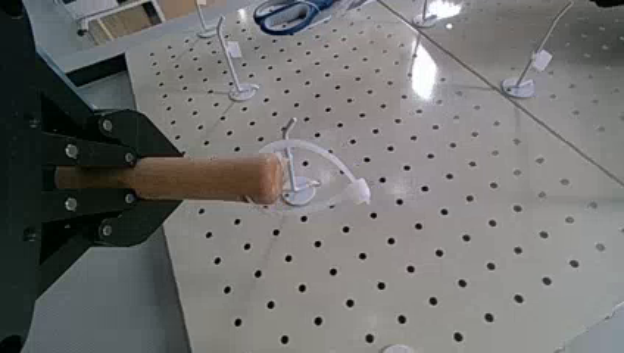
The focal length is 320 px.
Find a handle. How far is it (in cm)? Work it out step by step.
Pixel: (199, 180)
Opposite edges: (169, 158), (169, 199)
Span in the image = 199 - 158 = 41 px
Physical span ≈ 1.5 cm
Distance = focal length * physical span / span in the image = 320 * 1.5 / 41 = 11.7 cm
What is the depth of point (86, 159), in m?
0.092
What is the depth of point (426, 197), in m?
0.300
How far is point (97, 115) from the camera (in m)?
0.098
